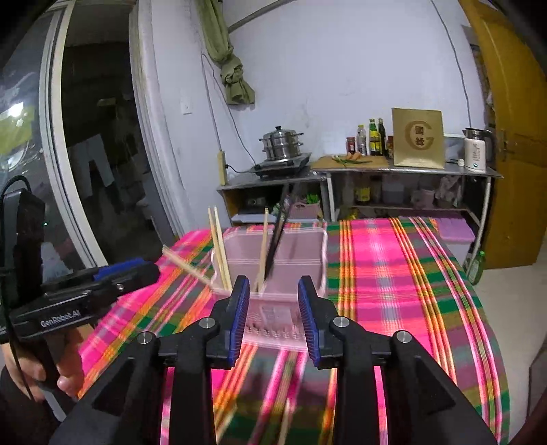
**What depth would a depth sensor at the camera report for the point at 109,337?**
approx. 0.31m

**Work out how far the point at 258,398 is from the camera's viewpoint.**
approx. 0.20m

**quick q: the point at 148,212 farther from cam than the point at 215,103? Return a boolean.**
true

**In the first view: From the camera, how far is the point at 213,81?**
approx. 1.24m

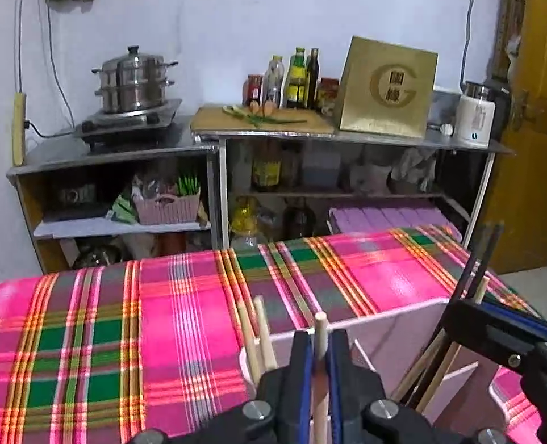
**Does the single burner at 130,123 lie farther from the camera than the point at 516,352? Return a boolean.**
true

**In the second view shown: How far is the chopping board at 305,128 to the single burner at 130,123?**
approx. 0.55m

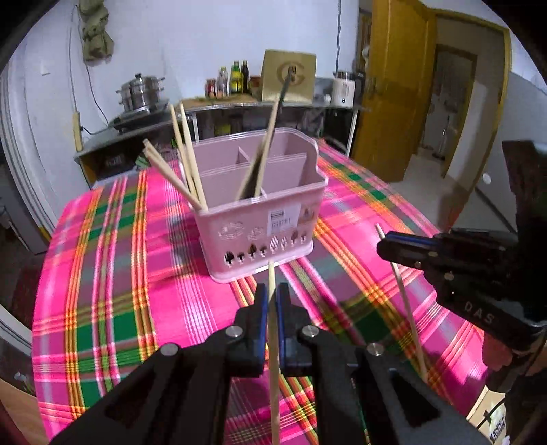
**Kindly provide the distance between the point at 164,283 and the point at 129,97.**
approx. 1.19m

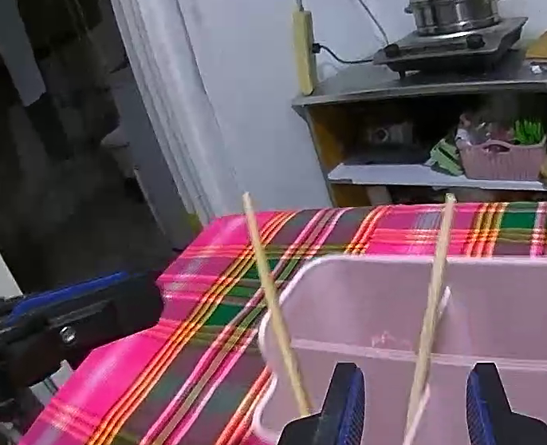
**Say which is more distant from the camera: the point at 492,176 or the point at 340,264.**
the point at 492,176

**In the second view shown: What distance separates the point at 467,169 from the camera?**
approx. 1.37m

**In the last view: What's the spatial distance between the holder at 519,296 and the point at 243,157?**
approx. 1.12m

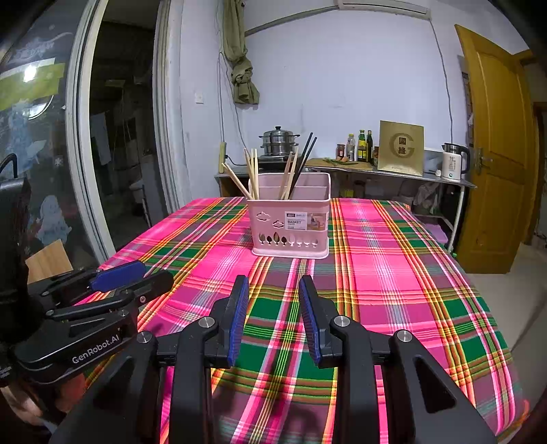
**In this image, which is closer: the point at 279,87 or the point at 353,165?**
the point at 353,165

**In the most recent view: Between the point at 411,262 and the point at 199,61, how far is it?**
approx. 1.65m

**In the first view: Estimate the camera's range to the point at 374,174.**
approx. 1.29m

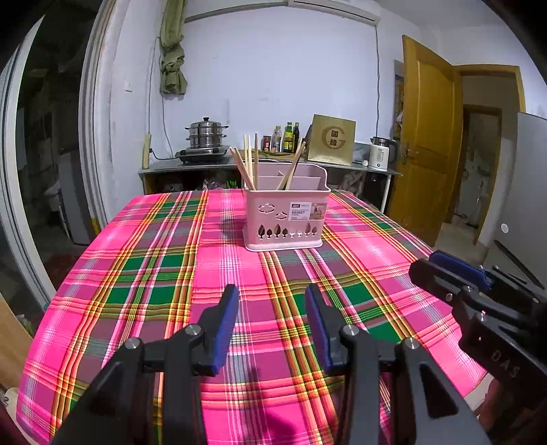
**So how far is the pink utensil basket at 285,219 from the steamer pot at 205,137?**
approx. 1.21m

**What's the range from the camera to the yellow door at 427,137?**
approx. 1.23m

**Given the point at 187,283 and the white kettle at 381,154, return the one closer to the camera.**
the point at 187,283

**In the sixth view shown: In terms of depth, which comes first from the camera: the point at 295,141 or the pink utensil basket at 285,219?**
the pink utensil basket at 285,219

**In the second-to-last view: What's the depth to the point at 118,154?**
approx. 2.22m

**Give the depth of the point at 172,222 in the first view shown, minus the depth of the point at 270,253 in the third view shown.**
1.09m

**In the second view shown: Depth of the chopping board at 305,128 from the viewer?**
approx. 1.07m

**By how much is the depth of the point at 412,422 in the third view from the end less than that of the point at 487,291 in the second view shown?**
0.23m

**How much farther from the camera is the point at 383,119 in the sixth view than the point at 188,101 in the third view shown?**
0.54m

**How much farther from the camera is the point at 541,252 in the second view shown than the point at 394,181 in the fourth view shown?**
0.26m

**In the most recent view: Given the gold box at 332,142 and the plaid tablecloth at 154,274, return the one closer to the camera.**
the plaid tablecloth

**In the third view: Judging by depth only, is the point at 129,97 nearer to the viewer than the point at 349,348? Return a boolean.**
false

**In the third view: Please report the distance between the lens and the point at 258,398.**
approx. 0.16m

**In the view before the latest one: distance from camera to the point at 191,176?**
approx. 1.29m

